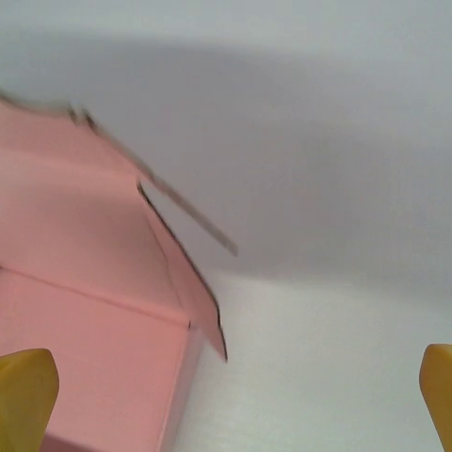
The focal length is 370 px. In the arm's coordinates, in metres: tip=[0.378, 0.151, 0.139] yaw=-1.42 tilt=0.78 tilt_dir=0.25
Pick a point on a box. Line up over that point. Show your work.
Box: at (82, 368)
Going straight down, the gripper lands at: (259, 354)
Error right in the image ≈ -0.103 m
Error up in the image ≈ -0.008 m
Image right, in the arm's axes = (cos(yaw), sin(yaw)) = (cos(-1.42), sin(-1.42)) = (0.150, -0.989)
Image up, in the arm's axes = (-sin(yaw), cos(yaw)) = (0.989, 0.150)
Move = error right × image right + error up × image up = -0.103 × (0.150, -0.989) + (-0.008) × (0.989, 0.150) = (-0.023, 0.101) m
Target = tip + move = (0.378, 0.151) + (-0.023, 0.101) = (0.355, 0.252) m
Length of the move = √((-0.023)² + 0.101²) = 0.104 m
Lined up before moving (within 0.02 m)? 0.104 ≥ 0.02, so no
